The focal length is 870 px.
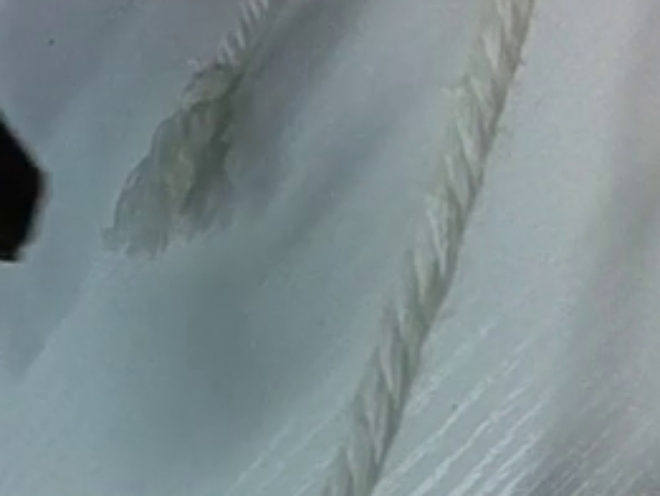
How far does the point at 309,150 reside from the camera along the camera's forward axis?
0.163 meters

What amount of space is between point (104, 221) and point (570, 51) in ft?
0.343

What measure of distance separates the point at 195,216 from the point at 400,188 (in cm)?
4.5

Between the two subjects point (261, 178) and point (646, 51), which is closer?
point (646, 51)

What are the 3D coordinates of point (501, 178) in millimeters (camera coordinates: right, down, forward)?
(29, -12, 143)

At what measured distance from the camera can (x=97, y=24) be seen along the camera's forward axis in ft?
0.665

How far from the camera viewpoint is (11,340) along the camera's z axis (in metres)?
0.197

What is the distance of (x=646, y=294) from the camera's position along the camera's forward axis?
12.7 centimetres

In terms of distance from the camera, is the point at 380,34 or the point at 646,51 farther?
the point at 380,34

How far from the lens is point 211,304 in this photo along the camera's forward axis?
0.168 metres

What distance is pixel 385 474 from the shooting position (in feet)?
0.466

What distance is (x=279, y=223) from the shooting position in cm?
16.4

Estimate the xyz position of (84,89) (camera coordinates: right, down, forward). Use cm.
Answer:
(-5.8, -3.8, 20.0)

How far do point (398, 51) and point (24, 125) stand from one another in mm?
103

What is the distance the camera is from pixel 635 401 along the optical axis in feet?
0.408

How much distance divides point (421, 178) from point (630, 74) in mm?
40

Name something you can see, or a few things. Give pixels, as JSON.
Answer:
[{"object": "white twisted cord", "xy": [400, 342]}]
